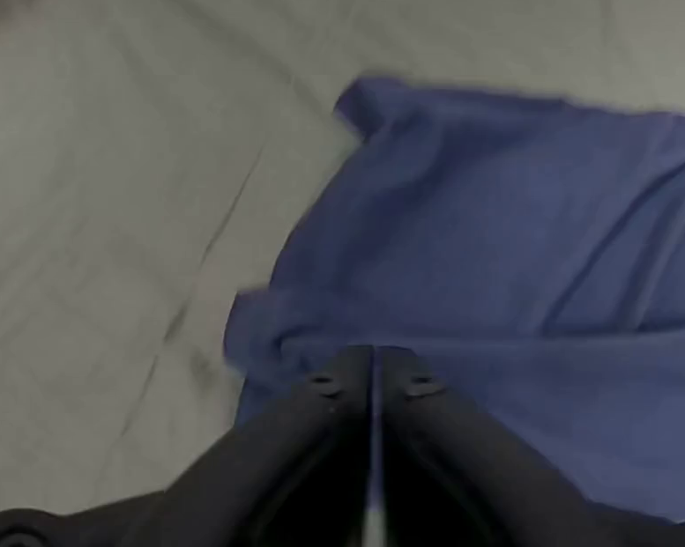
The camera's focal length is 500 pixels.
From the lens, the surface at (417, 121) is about thirty-one centimetres away.
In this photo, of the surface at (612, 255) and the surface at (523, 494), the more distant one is the surface at (612, 255).
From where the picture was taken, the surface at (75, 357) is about twenty-five centimetres away.
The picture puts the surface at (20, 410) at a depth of twenty-three centimetres.
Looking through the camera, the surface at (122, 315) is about twenty-seven centimetres away.
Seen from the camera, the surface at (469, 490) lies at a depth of seven centimetres.
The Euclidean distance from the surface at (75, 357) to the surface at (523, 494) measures twenty-five centimetres.
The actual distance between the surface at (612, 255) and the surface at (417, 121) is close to sixteen centimetres.
